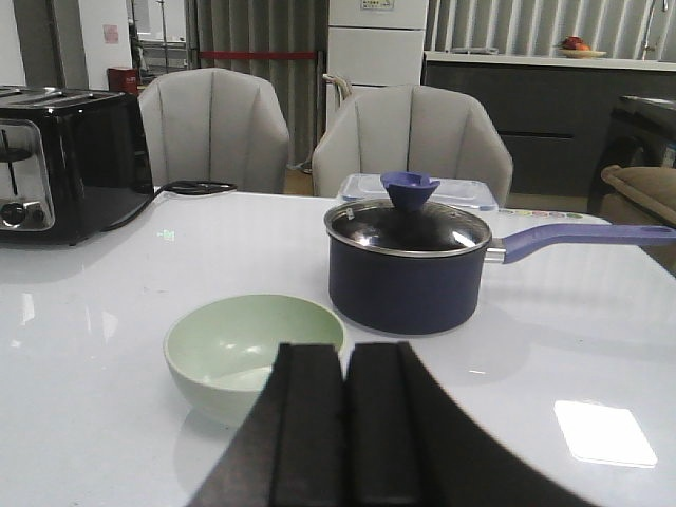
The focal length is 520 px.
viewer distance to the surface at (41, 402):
0.402 metres
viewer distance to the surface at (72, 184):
0.667 metres
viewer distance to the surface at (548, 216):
0.890 metres
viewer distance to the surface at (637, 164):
1.982 metres
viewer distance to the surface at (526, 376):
0.455 metres
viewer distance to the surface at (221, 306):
0.451 metres
